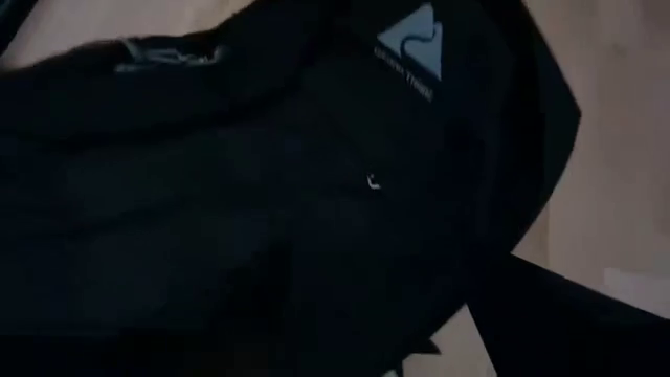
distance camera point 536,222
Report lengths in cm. 29.1 cm.
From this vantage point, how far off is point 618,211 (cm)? 29.4 cm.
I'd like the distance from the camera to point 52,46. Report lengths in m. 0.354 m.
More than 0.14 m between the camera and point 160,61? Yes.
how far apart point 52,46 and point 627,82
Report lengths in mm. 593 mm.
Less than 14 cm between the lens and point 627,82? No.
